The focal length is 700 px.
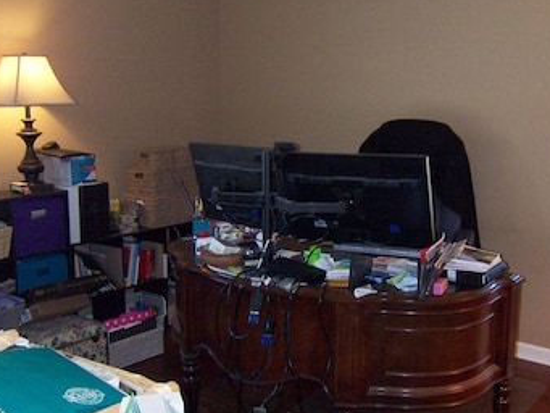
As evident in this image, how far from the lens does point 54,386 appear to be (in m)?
1.16

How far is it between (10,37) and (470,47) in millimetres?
2428

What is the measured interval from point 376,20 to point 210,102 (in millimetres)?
1375

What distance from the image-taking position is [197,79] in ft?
15.7

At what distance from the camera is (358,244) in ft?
8.46

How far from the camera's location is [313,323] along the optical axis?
241cm

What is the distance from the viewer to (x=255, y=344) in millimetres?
2574

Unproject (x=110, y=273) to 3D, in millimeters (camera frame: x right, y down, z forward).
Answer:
(-893, 369, 3976)

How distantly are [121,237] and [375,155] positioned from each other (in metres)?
2.07

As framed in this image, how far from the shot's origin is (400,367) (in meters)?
2.33

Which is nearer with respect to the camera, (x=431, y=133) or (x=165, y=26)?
(x=431, y=133)

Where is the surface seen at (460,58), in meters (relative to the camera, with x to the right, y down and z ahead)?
(1.03, -0.82, 3.76)

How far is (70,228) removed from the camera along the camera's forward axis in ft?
12.1

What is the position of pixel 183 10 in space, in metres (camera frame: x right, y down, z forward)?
(-0.59, -1.27, 4.65)

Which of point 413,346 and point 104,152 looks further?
point 104,152

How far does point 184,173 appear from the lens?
4.35m

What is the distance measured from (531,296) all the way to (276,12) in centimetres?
241

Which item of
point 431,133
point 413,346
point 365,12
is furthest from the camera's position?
point 365,12

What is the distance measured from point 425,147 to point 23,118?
2.14 metres

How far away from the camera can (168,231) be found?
428cm

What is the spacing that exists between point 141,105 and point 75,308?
1.40 m

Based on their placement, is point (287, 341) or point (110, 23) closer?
point (287, 341)

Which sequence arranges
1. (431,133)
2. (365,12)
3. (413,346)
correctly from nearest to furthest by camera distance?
(413,346) < (431,133) < (365,12)
